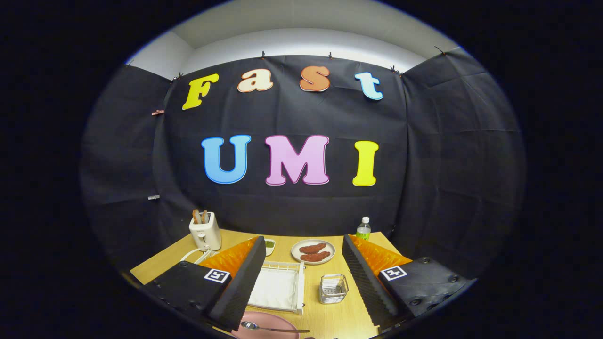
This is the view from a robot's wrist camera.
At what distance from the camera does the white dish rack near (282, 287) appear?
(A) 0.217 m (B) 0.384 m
B
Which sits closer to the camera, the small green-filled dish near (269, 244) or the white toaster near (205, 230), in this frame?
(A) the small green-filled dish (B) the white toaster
B
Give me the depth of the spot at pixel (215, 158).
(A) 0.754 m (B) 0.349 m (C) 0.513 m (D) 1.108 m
A
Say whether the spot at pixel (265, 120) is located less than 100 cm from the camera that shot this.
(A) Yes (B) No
A
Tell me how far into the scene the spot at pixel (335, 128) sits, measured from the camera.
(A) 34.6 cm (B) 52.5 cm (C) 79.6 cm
C
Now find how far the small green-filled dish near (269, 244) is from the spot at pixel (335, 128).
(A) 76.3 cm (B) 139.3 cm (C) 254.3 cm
A
